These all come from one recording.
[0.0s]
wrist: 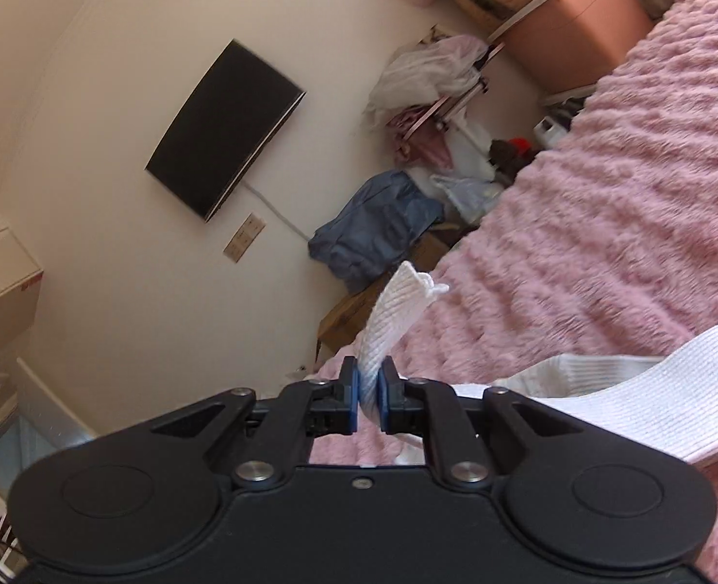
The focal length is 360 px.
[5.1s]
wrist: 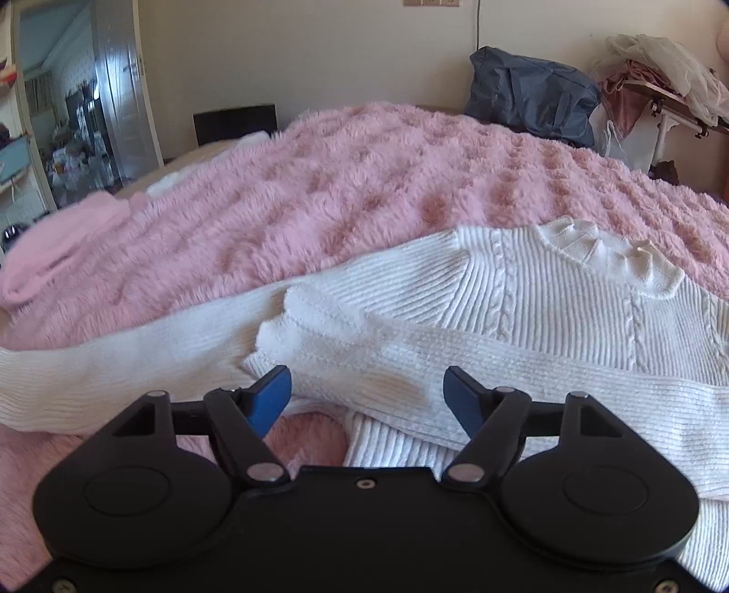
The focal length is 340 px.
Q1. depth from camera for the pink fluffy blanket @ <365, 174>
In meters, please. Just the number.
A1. 0.38

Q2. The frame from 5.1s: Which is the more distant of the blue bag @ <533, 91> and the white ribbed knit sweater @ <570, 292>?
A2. blue bag

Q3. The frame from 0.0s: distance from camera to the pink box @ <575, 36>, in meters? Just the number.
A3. 0.81

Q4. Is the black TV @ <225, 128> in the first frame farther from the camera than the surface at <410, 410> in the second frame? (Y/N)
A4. Y

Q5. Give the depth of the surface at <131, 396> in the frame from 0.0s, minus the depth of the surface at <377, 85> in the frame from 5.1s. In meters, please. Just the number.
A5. 0.70

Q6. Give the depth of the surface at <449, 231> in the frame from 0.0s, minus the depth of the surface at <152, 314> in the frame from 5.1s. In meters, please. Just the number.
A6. 1.22

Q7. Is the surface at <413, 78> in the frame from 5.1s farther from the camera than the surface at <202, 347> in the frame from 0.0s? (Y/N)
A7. N

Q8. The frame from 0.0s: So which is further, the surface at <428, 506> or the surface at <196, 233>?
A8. surface at <196, 233>

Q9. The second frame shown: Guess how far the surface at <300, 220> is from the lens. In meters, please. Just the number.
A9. 0.31

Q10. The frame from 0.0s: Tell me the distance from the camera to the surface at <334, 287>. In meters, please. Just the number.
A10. 1.79

